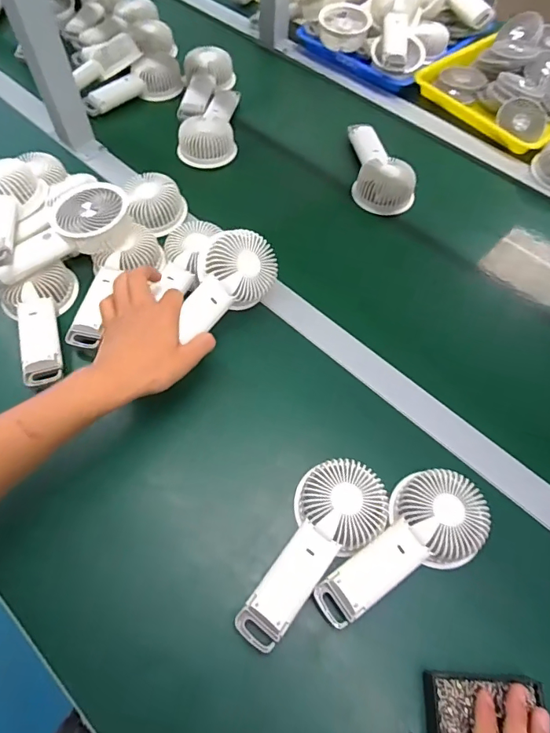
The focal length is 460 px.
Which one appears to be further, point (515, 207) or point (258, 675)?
point (515, 207)

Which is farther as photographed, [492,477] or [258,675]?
[492,477]

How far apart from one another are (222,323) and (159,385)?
0.137 metres

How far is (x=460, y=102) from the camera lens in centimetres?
75.7

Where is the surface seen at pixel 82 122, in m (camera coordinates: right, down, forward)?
(-0.282, -0.358, 0.672)

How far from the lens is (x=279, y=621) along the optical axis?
38.3 centimetres

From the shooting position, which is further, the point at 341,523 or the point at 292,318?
the point at 292,318

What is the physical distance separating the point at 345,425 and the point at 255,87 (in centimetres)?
65.5

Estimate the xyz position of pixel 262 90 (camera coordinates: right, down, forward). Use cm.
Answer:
(-2.2, -49.7, 82.6)

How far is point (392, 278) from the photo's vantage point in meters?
0.857

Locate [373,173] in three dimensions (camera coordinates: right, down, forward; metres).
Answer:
(0.140, -0.274, 0.652)

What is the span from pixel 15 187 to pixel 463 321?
719 millimetres

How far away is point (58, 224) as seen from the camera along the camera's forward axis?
0.531 meters

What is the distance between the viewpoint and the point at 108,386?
40.6 cm

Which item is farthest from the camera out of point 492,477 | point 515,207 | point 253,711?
point 515,207

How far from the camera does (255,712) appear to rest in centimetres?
38.5

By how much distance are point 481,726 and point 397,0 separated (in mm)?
969

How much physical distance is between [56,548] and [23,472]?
4.73 inches

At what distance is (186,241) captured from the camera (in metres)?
0.566

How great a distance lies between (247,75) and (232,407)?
65.5 centimetres

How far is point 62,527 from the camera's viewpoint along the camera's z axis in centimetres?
45.6

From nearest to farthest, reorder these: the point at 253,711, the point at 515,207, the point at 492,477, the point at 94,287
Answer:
the point at 253,711, the point at 492,477, the point at 94,287, the point at 515,207

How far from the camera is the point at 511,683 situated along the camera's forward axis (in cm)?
36.6
